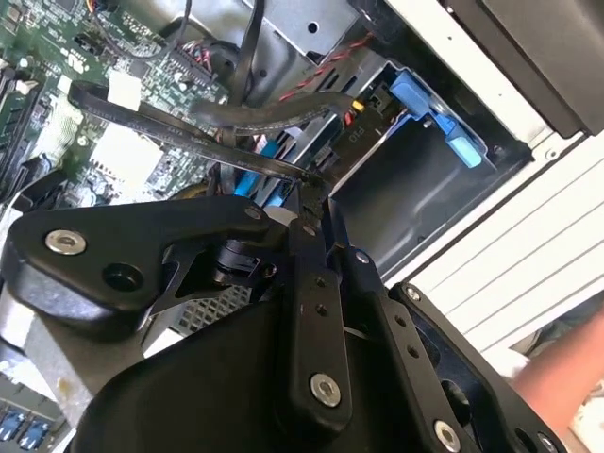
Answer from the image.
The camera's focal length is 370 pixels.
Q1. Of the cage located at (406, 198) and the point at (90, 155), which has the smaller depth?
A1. the cage located at (406, 198)

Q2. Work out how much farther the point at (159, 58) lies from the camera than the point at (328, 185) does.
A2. ~4.5 inches

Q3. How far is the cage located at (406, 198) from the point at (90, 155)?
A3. ~10.0 inches

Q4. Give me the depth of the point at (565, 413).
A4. ~19.7 inches

